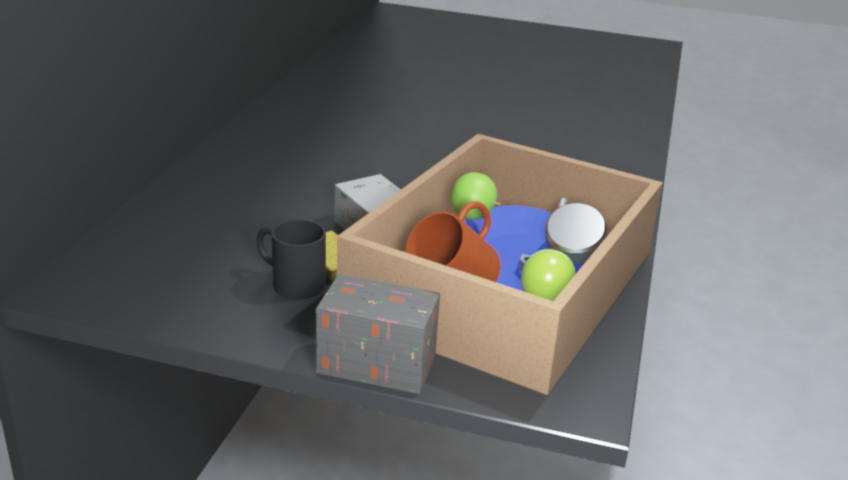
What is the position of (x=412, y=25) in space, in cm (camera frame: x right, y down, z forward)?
(-2.9, -54.2, 237.7)

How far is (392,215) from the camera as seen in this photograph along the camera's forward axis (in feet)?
4.16

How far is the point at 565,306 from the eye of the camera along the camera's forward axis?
1072mm

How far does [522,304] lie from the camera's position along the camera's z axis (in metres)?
1.08

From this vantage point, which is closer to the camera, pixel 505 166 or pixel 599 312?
pixel 599 312

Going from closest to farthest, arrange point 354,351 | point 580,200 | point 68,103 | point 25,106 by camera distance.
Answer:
point 354,351, point 25,106, point 68,103, point 580,200

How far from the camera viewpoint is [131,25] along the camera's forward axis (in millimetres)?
1401

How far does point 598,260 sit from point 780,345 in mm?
1521

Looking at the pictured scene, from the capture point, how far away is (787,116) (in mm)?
3939

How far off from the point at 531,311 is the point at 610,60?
1.29 meters

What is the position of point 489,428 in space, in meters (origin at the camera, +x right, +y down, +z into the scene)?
(0.075, 0.217, 1.082)

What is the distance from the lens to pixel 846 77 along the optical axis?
14.521 feet

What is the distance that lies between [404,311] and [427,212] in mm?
309

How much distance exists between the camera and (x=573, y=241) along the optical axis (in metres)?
1.28

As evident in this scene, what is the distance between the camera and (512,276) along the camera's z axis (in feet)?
4.27

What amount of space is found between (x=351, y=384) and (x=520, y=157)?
0.51m

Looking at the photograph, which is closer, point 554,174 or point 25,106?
point 25,106
